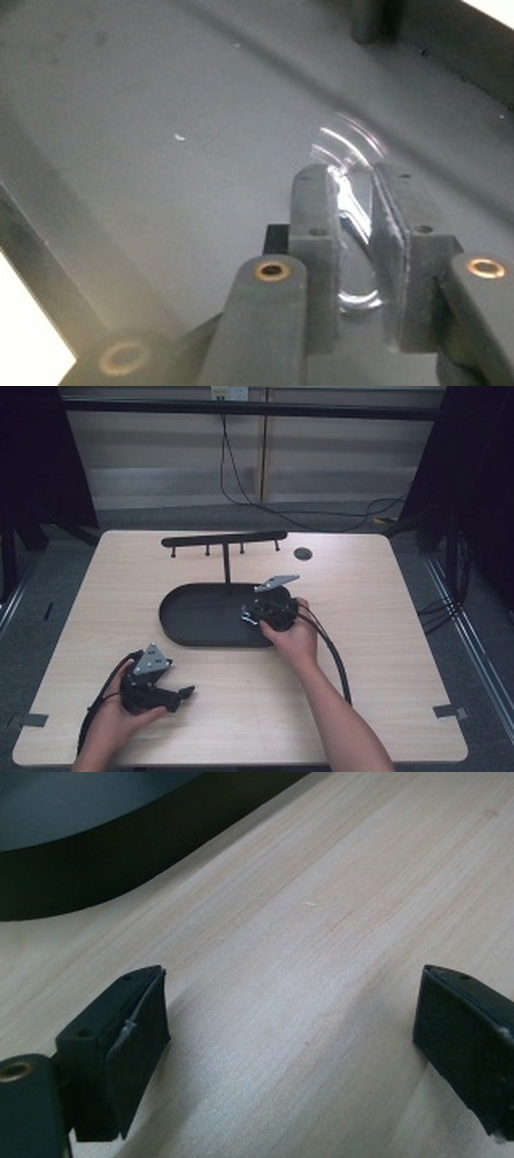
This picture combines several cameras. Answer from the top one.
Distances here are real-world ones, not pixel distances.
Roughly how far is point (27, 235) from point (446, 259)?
0.13 meters

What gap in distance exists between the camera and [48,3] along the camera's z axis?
0.685 ft

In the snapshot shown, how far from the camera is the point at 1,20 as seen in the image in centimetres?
20.7

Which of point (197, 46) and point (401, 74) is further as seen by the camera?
point (197, 46)

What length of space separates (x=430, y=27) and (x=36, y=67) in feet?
0.53

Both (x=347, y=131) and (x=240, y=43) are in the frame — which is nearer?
(x=347, y=131)

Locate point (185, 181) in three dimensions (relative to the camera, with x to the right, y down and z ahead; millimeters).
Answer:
(-24, -4, 157)

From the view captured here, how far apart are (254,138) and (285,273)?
0.10 meters

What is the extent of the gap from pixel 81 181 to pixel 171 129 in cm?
3.6

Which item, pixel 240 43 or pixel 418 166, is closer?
pixel 418 166

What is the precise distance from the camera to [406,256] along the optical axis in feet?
0.24

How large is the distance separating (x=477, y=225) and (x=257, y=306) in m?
0.10

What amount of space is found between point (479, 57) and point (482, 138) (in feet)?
0.10

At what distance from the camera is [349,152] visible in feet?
0.50

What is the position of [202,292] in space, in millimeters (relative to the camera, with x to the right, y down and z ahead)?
(-16, 31, 138)

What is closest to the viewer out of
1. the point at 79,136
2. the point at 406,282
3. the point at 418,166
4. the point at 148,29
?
the point at 406,282

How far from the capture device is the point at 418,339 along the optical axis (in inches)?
3.06

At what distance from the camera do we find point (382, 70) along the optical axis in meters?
0.17

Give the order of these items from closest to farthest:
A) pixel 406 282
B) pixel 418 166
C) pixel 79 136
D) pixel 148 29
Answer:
pixel 406 282 < pixel 418 166 < pixel 79 136 < pixel 148 29

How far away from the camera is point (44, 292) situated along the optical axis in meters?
0.14

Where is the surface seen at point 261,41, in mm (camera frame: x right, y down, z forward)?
(2, -64, 181)

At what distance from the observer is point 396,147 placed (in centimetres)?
15.0

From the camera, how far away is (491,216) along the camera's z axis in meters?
0.13
